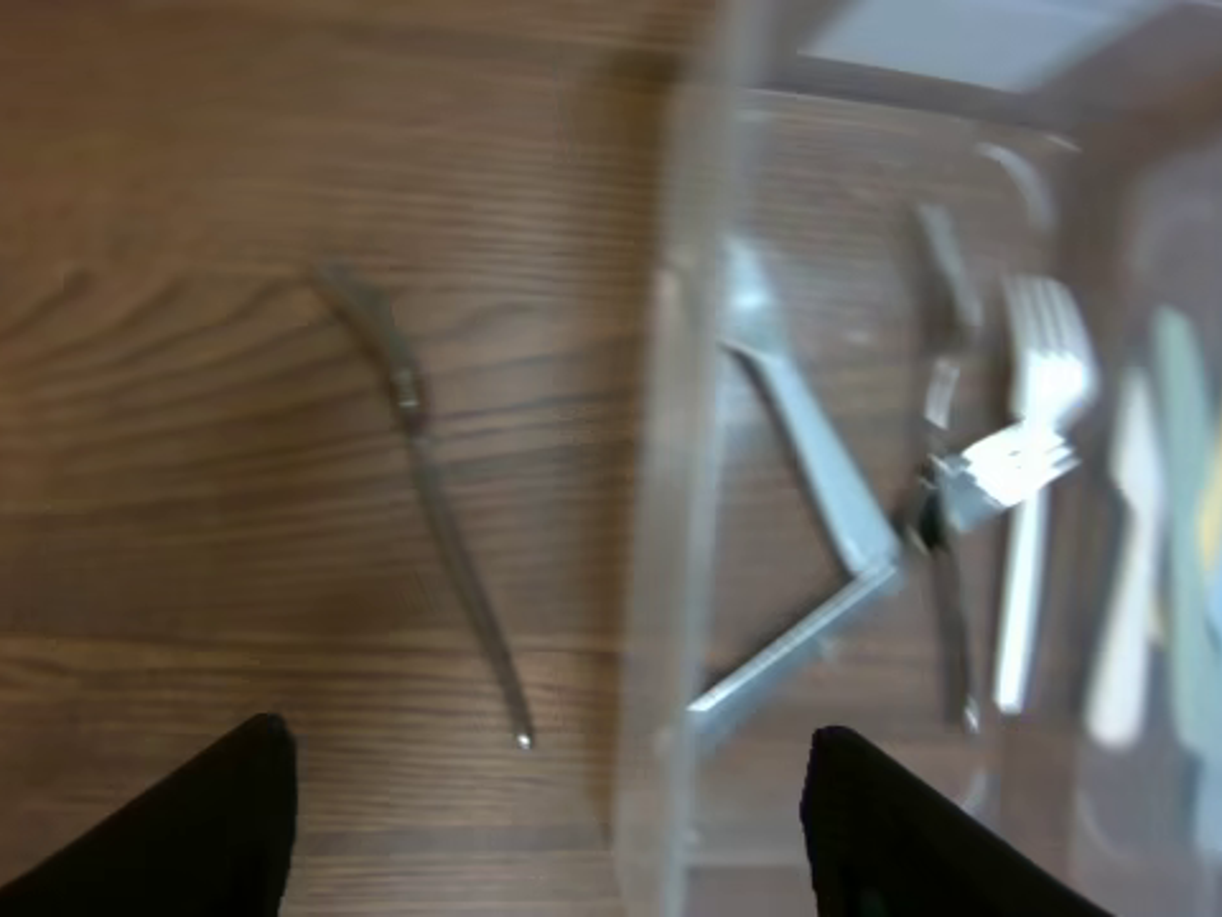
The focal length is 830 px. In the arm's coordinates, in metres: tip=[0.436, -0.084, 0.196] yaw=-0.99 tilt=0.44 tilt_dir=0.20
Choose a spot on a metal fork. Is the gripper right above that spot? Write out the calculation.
Metal fork: at (1057, 378)
Spot straight below the gripper: (453, 527)
Offset right in the image ≈ 0.238 m
Offset up in the image ≈ 0.057 m
Image right, in the arm's axes = (cos(yaw), sin(yaw)) = (cos(-0.99), sin(-0.99)) = (0.549, -0.836)
Image up, in the arm's axes = (-sin(yaw), cos(yaw)) = (0.836, 0.549)
Move = offset right × image right + offset up × image up = 0.238 × (0.549, -0.836) + 0.057 × (0.836, 0.549) = (0.178, -0.168) m
Target = tip + move = (0.436, -0.084) + (0.178, -0.168) = (0.614, -0.252) m
Distance to move = √(0.178² + (-0.168)²) = 0.245 m
Lined up (within 0.02 m)? 0.245 ≥ 0.02, so no
